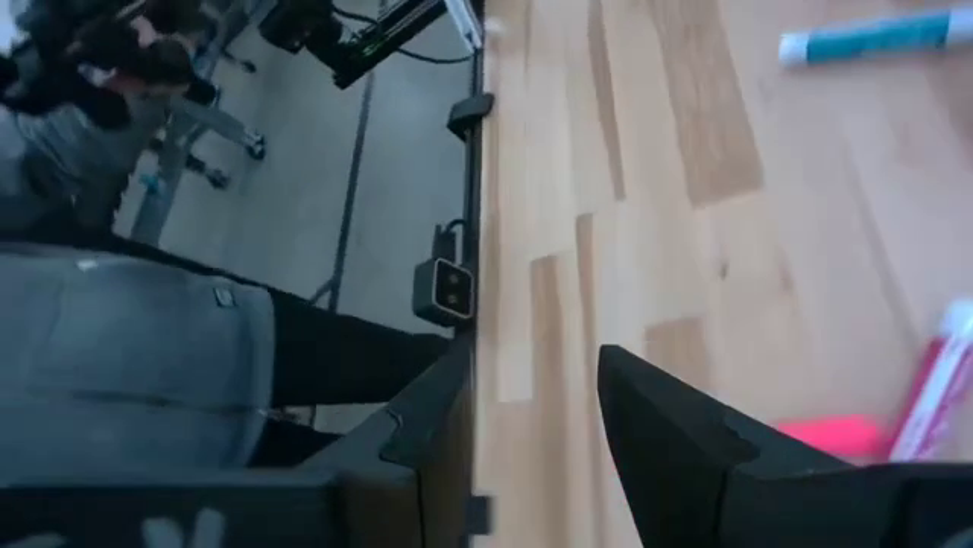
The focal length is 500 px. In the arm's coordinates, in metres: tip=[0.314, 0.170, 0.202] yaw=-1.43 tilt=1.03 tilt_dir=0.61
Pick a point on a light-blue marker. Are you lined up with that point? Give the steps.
Light-blue marker: pixel (934, 29)
Spot straight below the gripper: (748, 468)
Offset right in the picture ≈ 0.145 m
Offset up in the picture ≈ 0.201 m
Picture right, in the arm's axes = (cos(yaw), sin(yaw)) = (cos(-1.43), sin(-1.43)) = (0.140, -0.990)
Picture up, in the arm's axes = (-sin(yaw), cos(yaw)) = (0.990, 0.140)
Move = offset right * picture right + offset up * picture up = 0.145 * (0.140, -0.990) + 0.201 * (0.990, 0.140) = (0.219, -0.115) m
New position = tip + move = (0.314, 0.170) + (0.219, -0.115) = (0.533, 0.055) m
Length of the move = sqrt(0.219^2 + (-0.115)^2) = 0.247 m
Lined up (within 0.02 m)? 0.247 >= 0.02, so no
